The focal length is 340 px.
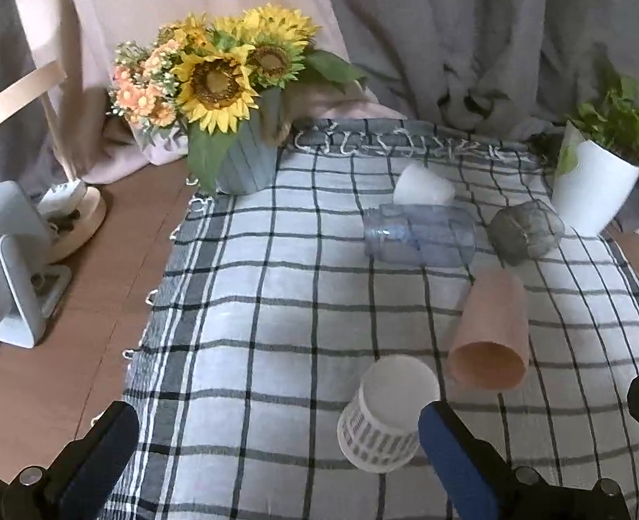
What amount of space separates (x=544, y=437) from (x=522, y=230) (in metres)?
0.232

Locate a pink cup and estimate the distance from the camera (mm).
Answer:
(490,339), 245 mm

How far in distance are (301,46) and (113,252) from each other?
38.5 centimetres

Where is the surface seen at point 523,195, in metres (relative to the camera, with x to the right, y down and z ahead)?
(0.346, -0.118, 0.502)

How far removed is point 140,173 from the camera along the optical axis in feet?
1.981

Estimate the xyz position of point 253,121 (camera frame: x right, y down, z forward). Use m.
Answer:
(-0.080, -0.180, 0.410)

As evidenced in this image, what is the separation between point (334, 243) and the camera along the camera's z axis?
42.4 centimetres

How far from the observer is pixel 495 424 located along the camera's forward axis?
0.852 feet

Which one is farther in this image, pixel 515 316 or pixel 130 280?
pixel 130 280

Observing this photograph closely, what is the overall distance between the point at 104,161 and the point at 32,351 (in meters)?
0.435

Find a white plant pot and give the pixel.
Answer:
[591, 195]

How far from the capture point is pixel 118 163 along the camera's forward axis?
0.595 metres

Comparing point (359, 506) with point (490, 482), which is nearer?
point (490, 482)

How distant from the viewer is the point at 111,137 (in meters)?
0.599

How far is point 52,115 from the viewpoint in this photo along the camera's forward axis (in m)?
0.446

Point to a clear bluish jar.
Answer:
[419, 236]

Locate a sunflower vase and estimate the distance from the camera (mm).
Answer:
(246, 162), 460 mm

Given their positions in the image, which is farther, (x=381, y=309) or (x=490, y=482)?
(x=381, y=309)

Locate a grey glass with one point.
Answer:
(525,232)

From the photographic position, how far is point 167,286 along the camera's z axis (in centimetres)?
38.4

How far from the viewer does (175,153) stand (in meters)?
0.612

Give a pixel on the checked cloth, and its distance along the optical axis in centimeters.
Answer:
(259, 330), 33.8 centimeters

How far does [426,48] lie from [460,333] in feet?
1.402
